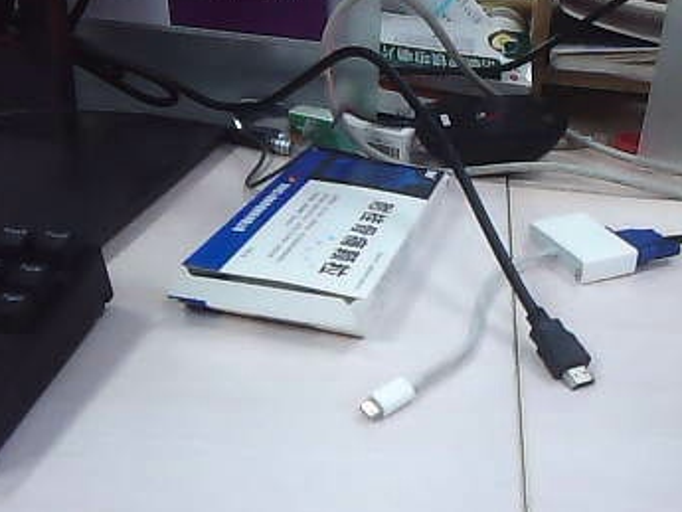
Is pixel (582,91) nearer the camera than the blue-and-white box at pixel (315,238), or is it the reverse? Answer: the blue-and-white box at pixel (315,238)
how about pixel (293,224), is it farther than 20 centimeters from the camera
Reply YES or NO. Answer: YES
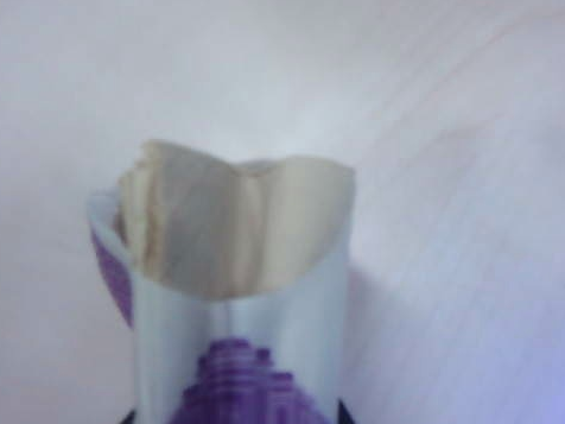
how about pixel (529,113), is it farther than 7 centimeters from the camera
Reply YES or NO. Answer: YES
